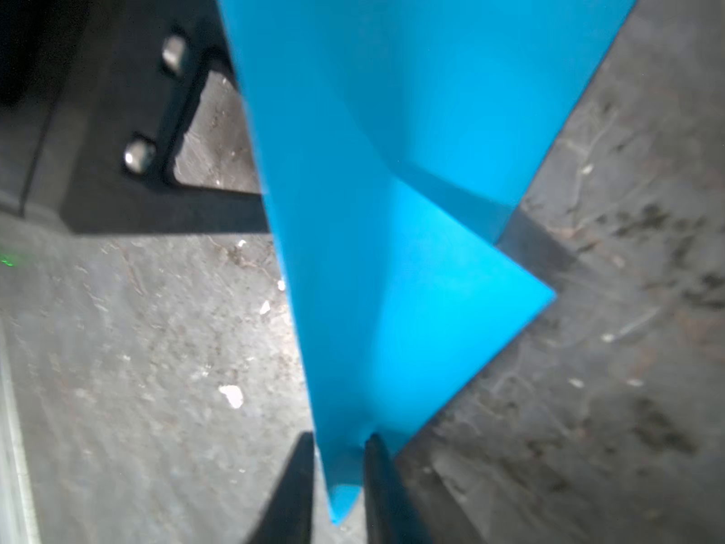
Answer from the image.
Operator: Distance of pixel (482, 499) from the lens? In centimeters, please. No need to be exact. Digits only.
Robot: 9
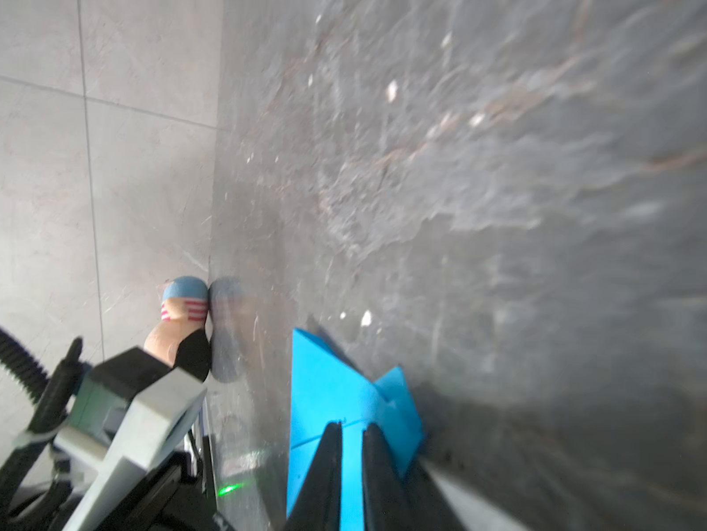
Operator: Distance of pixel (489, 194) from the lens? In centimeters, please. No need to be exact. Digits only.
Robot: 6
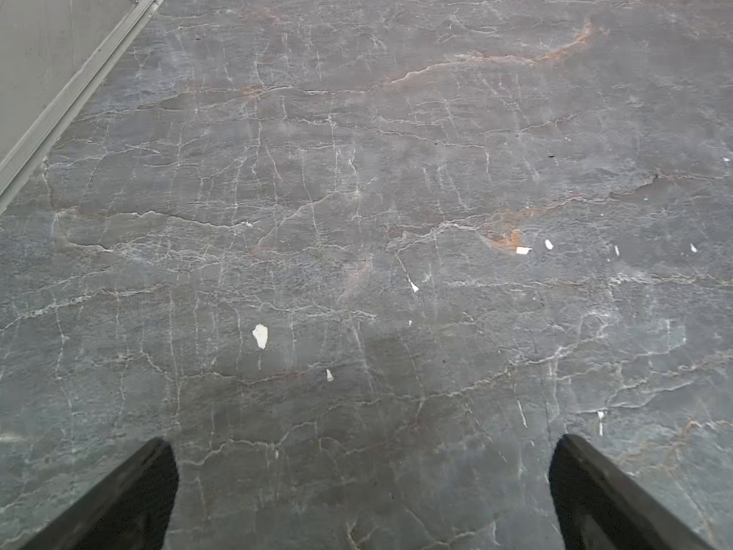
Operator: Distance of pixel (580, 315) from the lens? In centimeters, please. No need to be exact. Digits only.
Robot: 18
